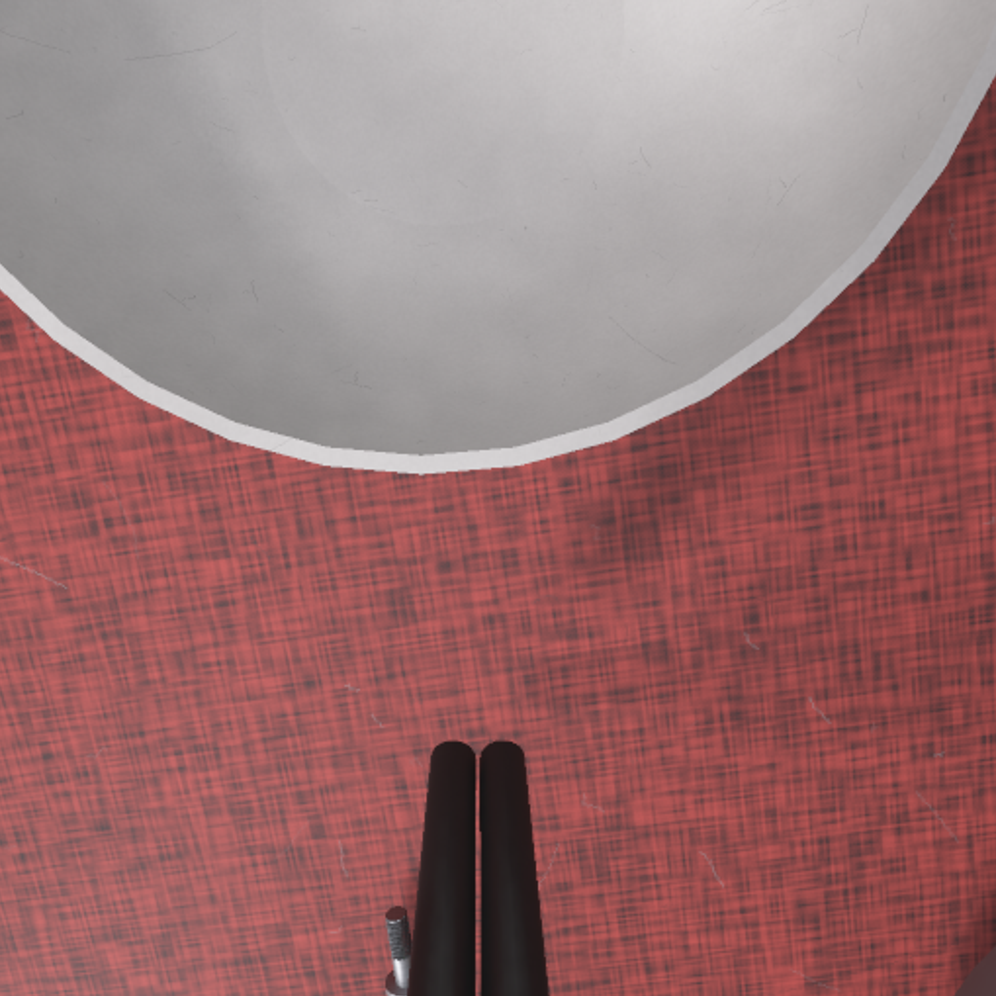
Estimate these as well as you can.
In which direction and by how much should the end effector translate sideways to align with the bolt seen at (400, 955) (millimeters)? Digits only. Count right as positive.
-21

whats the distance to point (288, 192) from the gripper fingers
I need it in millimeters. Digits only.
131

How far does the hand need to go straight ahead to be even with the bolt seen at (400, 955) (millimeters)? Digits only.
8

